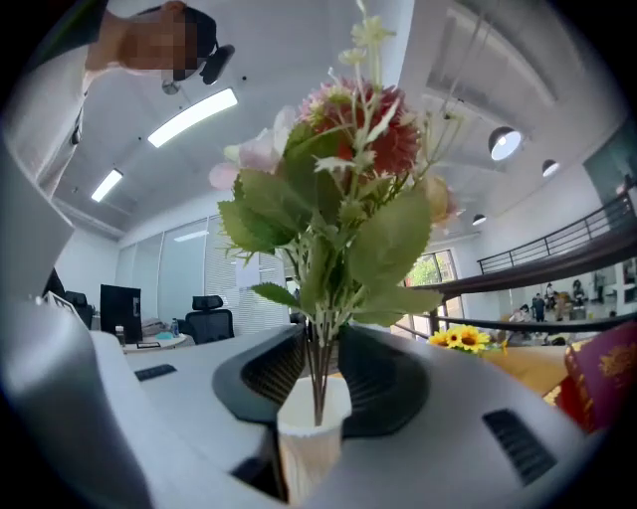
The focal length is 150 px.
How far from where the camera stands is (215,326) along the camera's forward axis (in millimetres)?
1254

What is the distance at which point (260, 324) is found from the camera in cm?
150.3

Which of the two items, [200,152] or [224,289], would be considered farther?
[200,152]

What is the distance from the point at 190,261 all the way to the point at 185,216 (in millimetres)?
892

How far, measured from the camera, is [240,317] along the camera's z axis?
1531mm

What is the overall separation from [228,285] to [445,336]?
1965 millimetres

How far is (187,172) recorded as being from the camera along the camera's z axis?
214.7 centimetres

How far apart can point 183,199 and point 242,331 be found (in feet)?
8.57

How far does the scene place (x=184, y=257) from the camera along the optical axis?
1820mm

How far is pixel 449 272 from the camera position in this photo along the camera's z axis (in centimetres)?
441.6

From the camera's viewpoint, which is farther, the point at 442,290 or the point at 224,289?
the point at 224,289

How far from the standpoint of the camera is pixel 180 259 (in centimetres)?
181.8

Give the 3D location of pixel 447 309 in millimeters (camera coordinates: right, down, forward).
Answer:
(4436, 1912, 4027)

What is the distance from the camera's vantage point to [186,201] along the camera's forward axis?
212.0 centimetres

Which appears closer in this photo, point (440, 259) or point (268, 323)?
point (268, 323)

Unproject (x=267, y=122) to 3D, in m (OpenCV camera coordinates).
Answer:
(-0.782, -2.024, 1.799)

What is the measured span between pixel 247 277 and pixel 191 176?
259.5 centimetres
